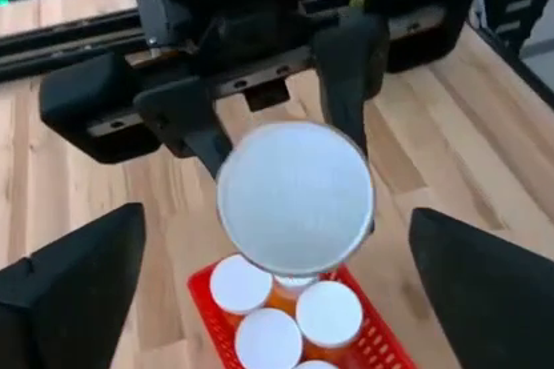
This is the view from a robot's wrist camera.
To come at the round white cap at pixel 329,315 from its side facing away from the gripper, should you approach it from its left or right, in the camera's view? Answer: right
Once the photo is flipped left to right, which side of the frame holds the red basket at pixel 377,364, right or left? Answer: left
